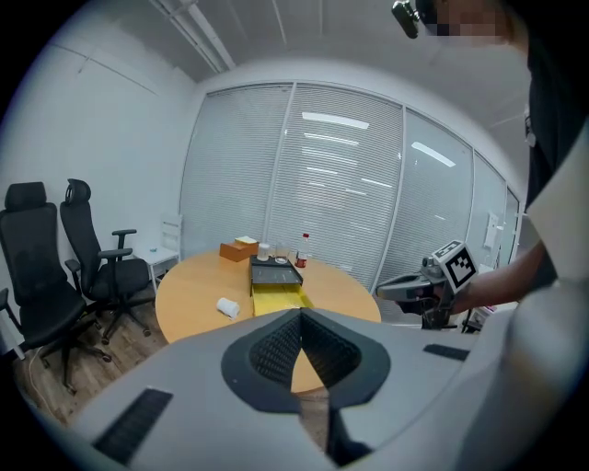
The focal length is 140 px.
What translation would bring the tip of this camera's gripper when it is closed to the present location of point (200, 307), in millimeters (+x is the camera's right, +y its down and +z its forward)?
(-310, 170, 245)

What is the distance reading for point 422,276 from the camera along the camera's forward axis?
0.709 ft

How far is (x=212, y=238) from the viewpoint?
1316 mm

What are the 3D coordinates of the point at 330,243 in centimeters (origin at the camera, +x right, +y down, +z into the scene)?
(29.8, 6.0, 118.0)

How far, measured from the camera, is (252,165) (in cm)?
115.3

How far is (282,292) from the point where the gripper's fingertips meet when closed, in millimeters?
471

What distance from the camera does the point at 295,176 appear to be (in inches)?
44.54

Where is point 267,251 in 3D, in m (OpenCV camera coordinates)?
(-0.140, 0.073, 0.656)

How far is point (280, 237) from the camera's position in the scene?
1231 mm

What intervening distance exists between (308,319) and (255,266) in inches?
21.85

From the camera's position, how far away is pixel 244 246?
82.9 centimetres

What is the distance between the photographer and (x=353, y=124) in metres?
0.98

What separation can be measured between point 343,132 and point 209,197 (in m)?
1.42

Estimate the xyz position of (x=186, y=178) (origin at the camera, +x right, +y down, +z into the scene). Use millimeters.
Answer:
(-1238, -649, 1252)

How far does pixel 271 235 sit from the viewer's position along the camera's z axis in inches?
48.69

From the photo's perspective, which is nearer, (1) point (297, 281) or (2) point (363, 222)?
(1) point (297, 281)

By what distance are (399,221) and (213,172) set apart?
182.4cm

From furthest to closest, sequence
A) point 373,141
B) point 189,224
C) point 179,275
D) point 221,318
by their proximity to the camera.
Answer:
point 189,224 > point 373,141 > point 179,275 > point 221,318

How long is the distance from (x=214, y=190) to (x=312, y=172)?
963mm

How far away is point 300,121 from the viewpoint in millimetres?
1040

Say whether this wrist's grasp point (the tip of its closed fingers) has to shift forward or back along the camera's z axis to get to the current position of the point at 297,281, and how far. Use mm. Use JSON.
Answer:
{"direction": "forward", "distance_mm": 442}

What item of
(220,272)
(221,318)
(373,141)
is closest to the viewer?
(221,318)

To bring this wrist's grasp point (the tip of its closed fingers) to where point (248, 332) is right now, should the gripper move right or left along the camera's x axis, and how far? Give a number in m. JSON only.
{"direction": "left", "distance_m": 0.035}

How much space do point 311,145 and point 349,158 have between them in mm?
342

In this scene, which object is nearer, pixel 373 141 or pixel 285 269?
pixel 285 269

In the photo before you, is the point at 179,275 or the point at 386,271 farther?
the point at 386,271

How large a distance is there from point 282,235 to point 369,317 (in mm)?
931
